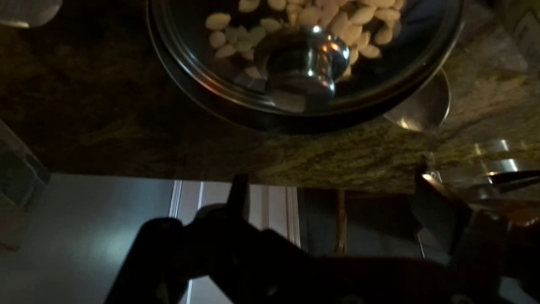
Query: how far is it the spot at (48, 33) to the spot at (187, 175)
[millimeters]
Result: 263 millimetres
Query: Give an estimate of the distance between the spot at (306, 171) and the spot at (419, 36). [millimeters]
Result: 269 millimetres
Query: What is the distance between the camera and the spot at (48, 33)? [millimeters]
Result: 252 millimetres
Query: camera to the spot at (270, 212) distance pls
[millimeters]
Result: 1823 millimetres
Query: How far from the camera would you say the spot at (369, 96) is? [millimeters]
Result: 280 millimetres
Query: Looking at this photo, is the spot at (187, 175) or the spot at (158, 126) farther from where the picture was taken?
Result: the spot at (187, 175)
Query: what is distance of the spot at (419, 36) to the camera
[millimeters]
Result: 233 millimetres
